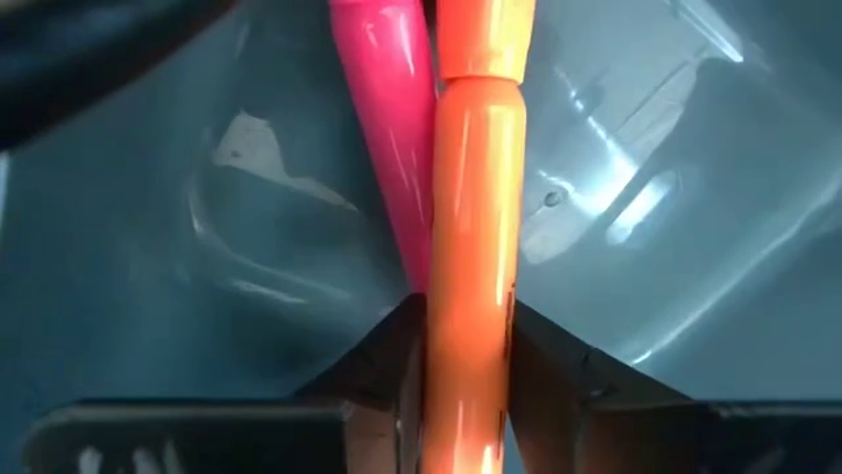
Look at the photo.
Q1. Determine, in the wrist camera frame, whether the TCP must shift up or down to point straight at the pink marker at (382, 119).
A1. up

Q2. How far left or right of the fingertips is the pink marker at (382, 119) in cm?
A2. 1.9 left

Q3. Is the gap between the fingertips and the orange marker at (475, 198) smaller than 2.1 centimeters?
A3. No.

Q4. i need the depth for the pink marker at (382, 119)
I need it in cm.
A4. 8.8

